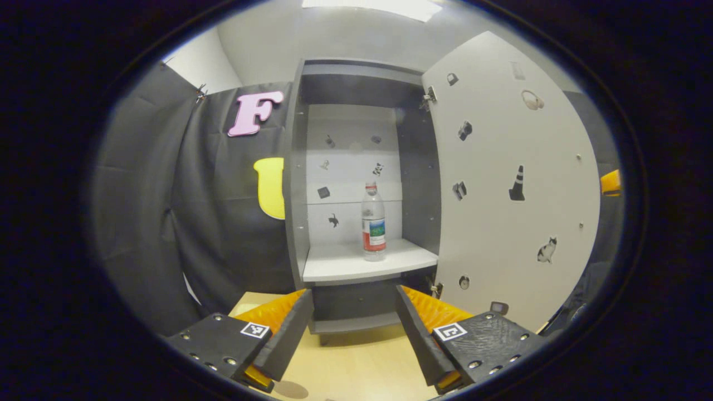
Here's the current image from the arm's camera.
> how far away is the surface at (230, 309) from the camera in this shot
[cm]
The depth is 62cm.
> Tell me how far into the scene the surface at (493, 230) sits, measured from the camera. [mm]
It's 252mm away.
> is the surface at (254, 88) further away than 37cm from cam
Yep
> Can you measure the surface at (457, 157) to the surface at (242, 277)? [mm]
Around 980mm, point to point.
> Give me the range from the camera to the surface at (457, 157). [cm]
Somewhere near 35cm.
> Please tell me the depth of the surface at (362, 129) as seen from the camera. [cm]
Looks like 66cm.
